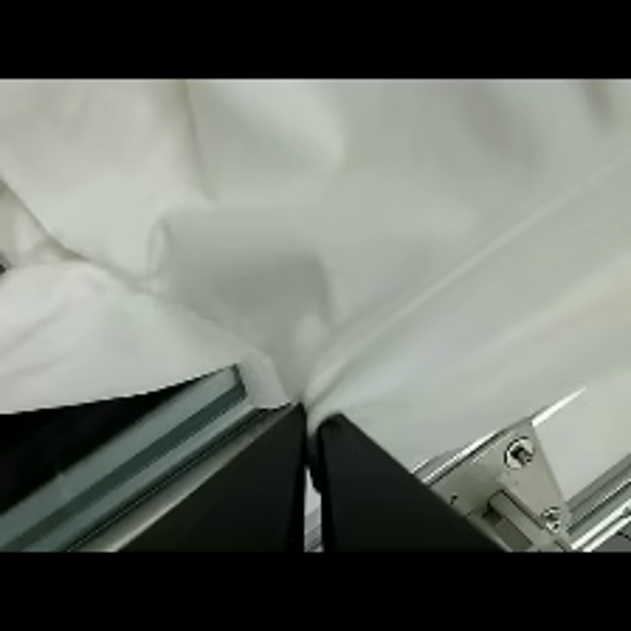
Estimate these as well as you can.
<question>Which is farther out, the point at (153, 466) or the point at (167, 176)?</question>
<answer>The point at (153, 466)</answer>
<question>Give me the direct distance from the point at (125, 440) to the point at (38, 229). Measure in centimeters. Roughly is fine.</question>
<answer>About 12 centimeters</answer>
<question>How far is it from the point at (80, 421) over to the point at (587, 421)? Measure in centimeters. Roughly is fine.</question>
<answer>About 30 centimeters</answer>
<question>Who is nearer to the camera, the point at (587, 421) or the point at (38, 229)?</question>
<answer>The point at (38, 229)</answer>
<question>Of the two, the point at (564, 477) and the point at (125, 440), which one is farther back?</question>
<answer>The point at (564, 477)</answer>
